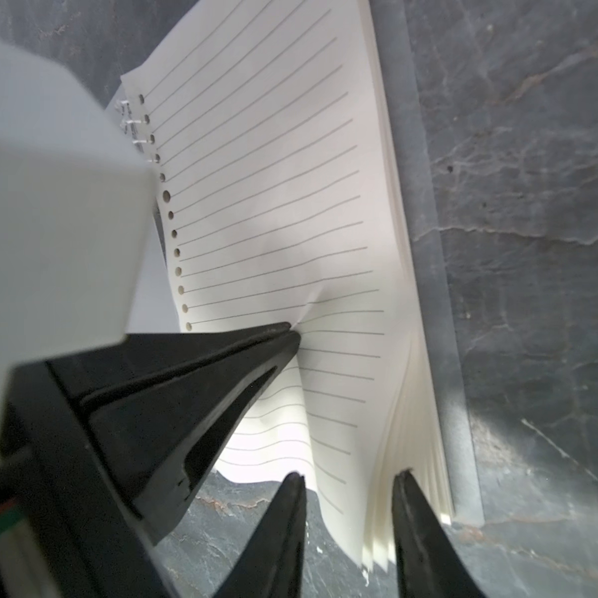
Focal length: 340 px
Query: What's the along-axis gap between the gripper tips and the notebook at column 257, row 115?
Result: Roughly 9.5 centimetres.
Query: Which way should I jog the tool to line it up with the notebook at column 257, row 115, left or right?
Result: Left.
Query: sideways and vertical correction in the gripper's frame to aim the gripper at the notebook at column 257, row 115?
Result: 4.0 centimetres left; 8.9 centimetres up.
